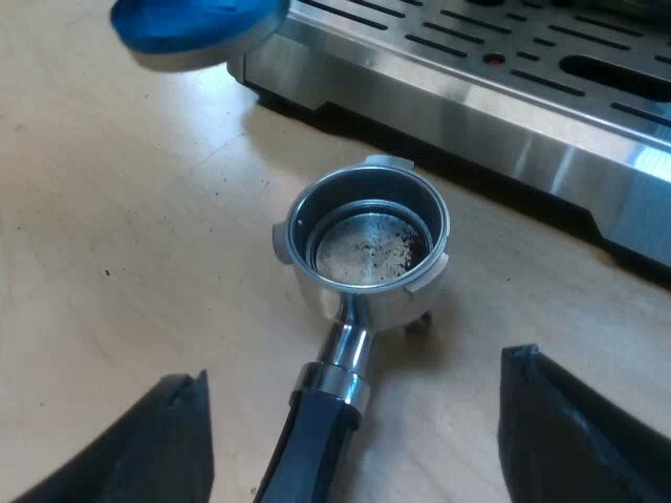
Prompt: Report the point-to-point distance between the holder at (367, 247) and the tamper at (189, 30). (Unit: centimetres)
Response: I get 10.8 cm.

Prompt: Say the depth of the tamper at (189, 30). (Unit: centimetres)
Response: Estimated at 17.5 cm.

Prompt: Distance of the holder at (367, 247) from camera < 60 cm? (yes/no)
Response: Yes.

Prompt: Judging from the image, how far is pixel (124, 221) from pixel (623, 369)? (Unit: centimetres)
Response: Somewhere around 25.0 cm.

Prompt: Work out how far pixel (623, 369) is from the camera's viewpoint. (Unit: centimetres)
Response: Around 25.9 cm.

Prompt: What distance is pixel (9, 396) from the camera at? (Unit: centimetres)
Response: Close to 27.1 cm.

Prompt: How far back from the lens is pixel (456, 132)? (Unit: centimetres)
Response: Roughly 31.2 cm.

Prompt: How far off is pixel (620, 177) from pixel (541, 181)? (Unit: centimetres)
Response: They're about 3.6 cm apart.

